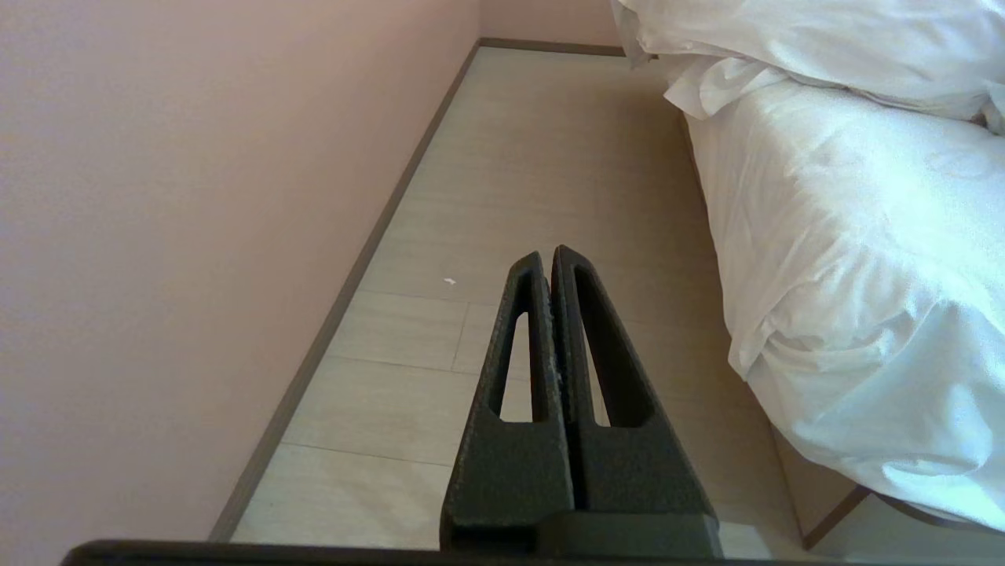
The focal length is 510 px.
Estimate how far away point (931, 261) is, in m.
0.418
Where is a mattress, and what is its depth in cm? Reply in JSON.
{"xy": [853, 185], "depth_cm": 49.1}
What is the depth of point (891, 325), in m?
0.430
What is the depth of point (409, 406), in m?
0.921
